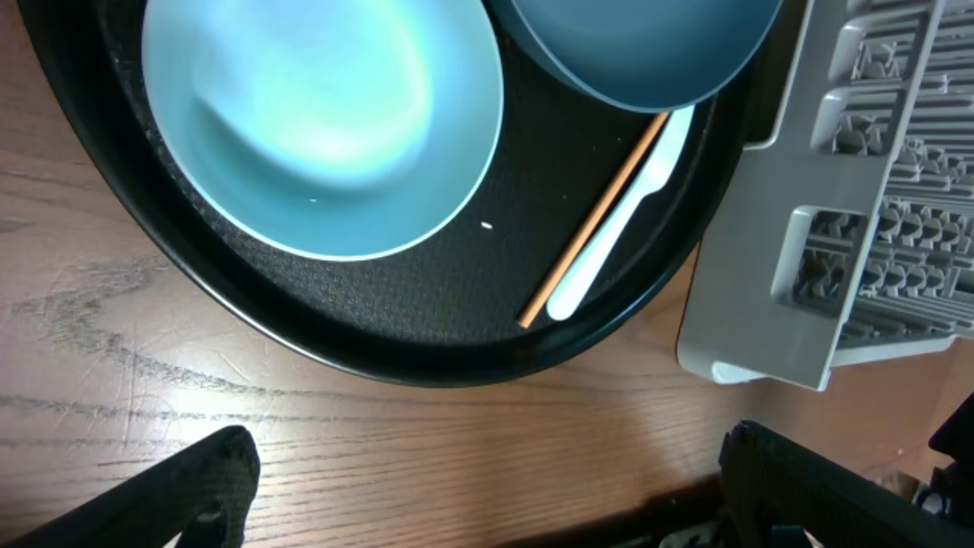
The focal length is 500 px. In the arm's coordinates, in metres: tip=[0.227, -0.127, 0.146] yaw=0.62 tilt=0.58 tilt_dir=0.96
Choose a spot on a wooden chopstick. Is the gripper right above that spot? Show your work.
Wooden chopstick: pixel (572, 250)
Spot straight below the gripper: (310, 270)
Gap right in the image ~ 0.147 m
Gap up in the image ~ -0.006 m, ignoring height (the point only appears above the landing spot because of the viewpoint)
Image right, in the arm's axes = (cos(yaw), sin(yaw)) = (cos(0.62), sin(0.62)) = (0.814, 0.581)
Image up, in the arm's axes = (-sin(yaw), cos(yaw)) = (-0.581, 0.814)
Move = gap right * image right + gap up * image up = 0.147 * (0.814, 0.581) + (-0.006) * (-0.581, 0.814) = (0.123, 0.081) m
Target = tip + move = (0.227, -0.127) + (0.123, 0.081) = (0.350, -0.046) m
Length of the move = sqrt(0.123**2 + 0.081**2) = 0.147 m
Lined up (within 0.02 m)? 0.147 >= 0.02, so no
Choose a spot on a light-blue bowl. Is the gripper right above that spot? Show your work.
Light-blue bowl: pixel (326, 99)
Spot straight below the gripper: (310, 270)
Gap right in the image ~ 0.012 m
Gap up in the image ~ 0.072 m
Image right, in the arm's axes = (cos(yaw), sin(yaw)) = (cos(0.62), sin(0.62)) = (0.814, 0.581)
Image up, in the arm's axes = (-sin(yaw), cos(yaw)) = (-0.581, 0.814)
Move = gap right * image right + gap up * image up = 0.012 * (0.814, 0.581) + 0.072 * (-0.581, 0.814) = (-0.032, 0.066) m
Target = tip + move = (0.227, -0.127) + (-0.032, 0.066) = (0.195, -0.061) m
Length of the move = sqrt((-0.032)**2 + 0.066**2) = 0.073 m
Lined up (within 0.02 m)? 0.073 >= 0.02, so no
